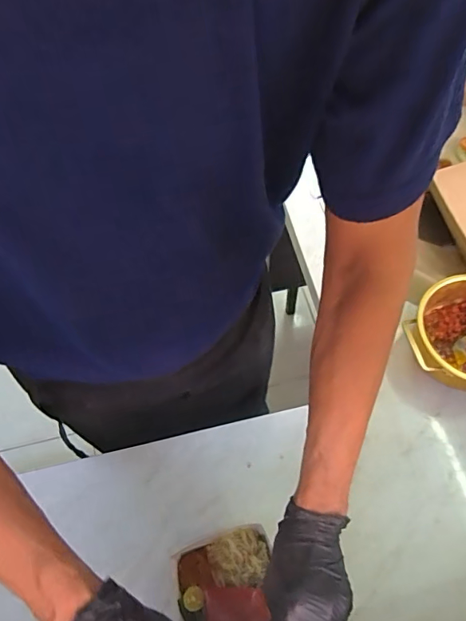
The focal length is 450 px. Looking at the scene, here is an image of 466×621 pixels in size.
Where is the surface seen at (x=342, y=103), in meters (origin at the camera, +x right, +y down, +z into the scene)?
(0.061, -0.108, 0.266)

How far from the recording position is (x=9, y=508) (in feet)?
1.106

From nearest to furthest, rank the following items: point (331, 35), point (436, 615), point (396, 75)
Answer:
point (331, 35) < point (396, 75) < point (436, 615)

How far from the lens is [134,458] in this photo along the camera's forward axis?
608 mm

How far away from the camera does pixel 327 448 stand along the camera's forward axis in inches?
15.20

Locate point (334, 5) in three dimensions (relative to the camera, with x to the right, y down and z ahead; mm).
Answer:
(46, -129, 223)

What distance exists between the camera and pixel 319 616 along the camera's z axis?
0.332 m

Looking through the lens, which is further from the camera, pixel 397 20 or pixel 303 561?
pixel 303 561

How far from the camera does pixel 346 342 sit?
1.206 feet

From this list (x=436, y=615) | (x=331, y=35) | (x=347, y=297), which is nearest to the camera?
(x=331, y=35)

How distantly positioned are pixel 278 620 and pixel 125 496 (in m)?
0.302

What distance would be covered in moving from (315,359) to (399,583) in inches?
13.76

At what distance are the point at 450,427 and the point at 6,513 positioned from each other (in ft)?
1.825

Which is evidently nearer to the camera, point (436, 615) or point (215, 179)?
point (215, 179)

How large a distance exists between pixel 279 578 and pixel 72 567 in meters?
0.174

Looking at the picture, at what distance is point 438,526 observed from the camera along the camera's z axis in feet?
1.781

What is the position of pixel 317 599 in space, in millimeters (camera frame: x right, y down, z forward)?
(71, 242, 337)

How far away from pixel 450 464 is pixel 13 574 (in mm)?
534

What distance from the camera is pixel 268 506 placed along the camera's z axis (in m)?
0.571

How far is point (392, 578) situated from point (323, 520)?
8.92 inches

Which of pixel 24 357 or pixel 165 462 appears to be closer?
pixel 24 357

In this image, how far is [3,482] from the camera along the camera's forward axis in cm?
34.4

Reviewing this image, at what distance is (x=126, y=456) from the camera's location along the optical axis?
60.7 cm
